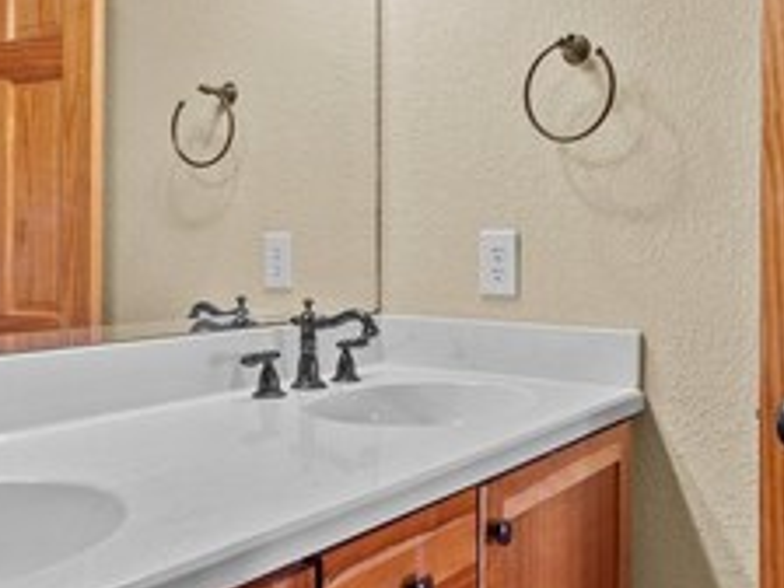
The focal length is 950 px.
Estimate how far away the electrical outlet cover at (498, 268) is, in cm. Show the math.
Edge pixels: (498, 228), (498, 300)
Real size ≈ 13.0 cm
Apparent size = 300 - 228 = 72 px
Distance = focal length · real size / apparent size = 950 · 13.0 / 72 = 171.5 cm
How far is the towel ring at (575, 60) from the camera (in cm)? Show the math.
Edge pixels: (570, 32), (569, 147)
Real size ≈ 19.5 cm
Apparent size = √((570 - 569)² + (147 - 32)²) = 115 px
Distance = focal length · real size / apparent size = 950 · 19.5 / 115 = 161.1 cm
